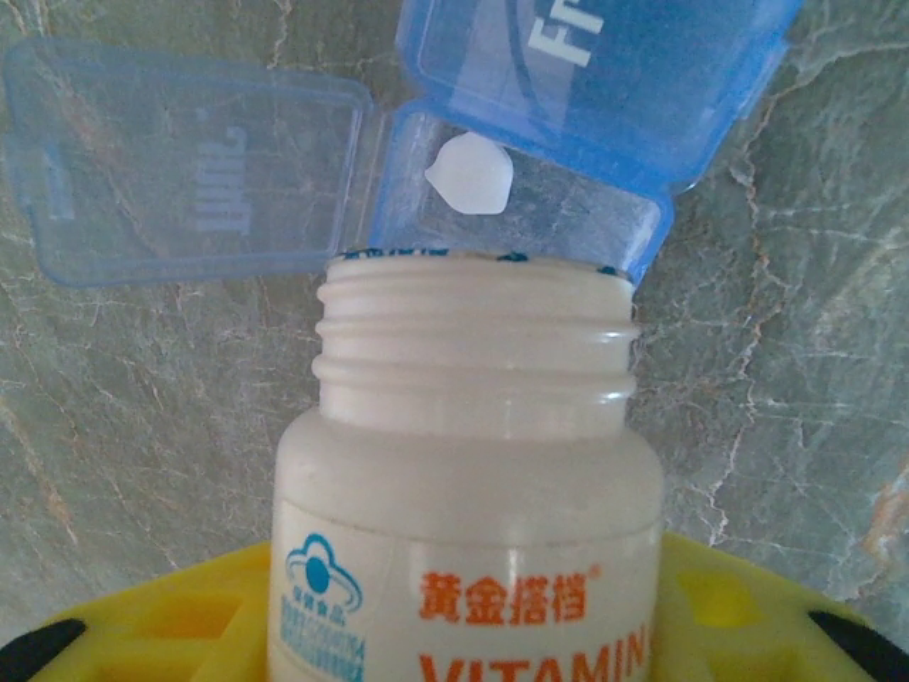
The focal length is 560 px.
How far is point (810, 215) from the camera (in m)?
0.084
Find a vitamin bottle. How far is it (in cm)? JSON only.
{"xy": [469, 471], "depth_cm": 5.8}
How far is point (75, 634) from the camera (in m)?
0.062
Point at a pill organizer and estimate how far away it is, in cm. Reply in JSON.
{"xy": [611, 85], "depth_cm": 6.3}
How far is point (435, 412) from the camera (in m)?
0.060
